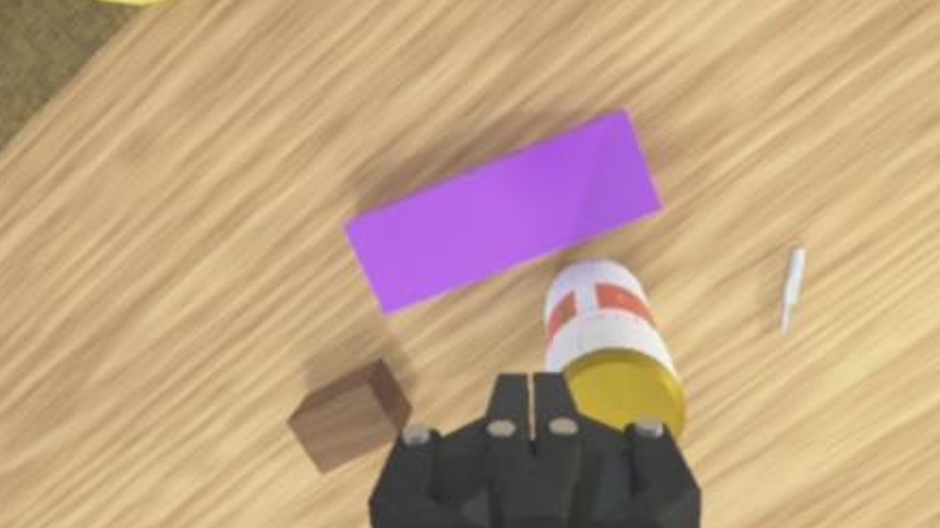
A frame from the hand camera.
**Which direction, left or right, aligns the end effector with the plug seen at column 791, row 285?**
Pretty sure it's right.

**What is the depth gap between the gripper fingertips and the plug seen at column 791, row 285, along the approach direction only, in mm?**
I'd say 219 millimeters.

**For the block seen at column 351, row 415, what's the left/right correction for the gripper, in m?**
Best guess: 0.092 meters left.

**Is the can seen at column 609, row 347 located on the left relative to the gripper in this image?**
no

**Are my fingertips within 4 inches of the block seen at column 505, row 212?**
no

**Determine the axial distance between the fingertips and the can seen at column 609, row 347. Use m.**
0.103 meters ahead.

